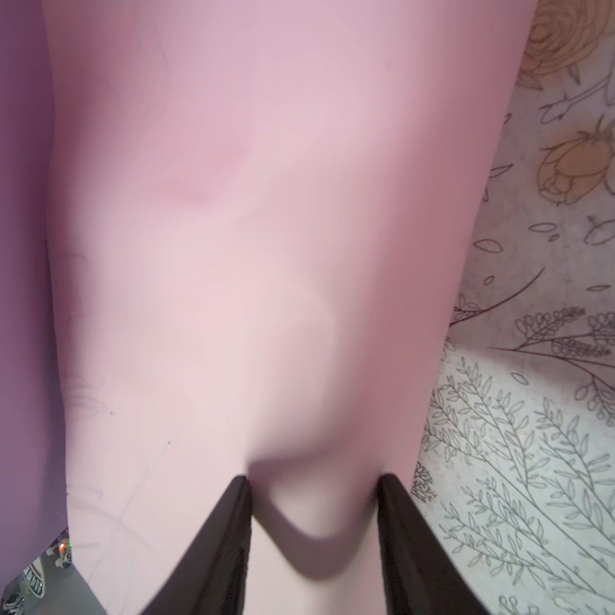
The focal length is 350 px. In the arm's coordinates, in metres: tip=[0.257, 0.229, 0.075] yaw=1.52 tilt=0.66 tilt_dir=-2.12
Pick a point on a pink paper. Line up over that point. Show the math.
Pink paper: pixel (255, 266)
Where the gripper would land: (312, 496)
Offset right in the image ≈ -0.007 m
Offset up in the image ≈ 0.059 m
Image right, in the arm's axes = (cos(yaw), sin(yaw)) = (cos(1.52), sin(1.52)) = (0.051, 0.999)
Image up, in the arm's axes = (-sin(yaw), cos(yaw)) = (-0.999, 0.051)
Move = offset right × image right + offset up × image up = -0.007 × (0.051, 0.999) + 0.059 × (-0.999, 0.051) = (-0.059, -0.004) m
Goal = tip + move = (0.257, 0.229) + (-0.059, -0.004) = (0.198, 0.225) m
Distance to move = √((-0.059)² + (-0.004)²) = 0.059 m
Lined up already (within 0.02 m)? 0.059 ≥ 0.02, so no
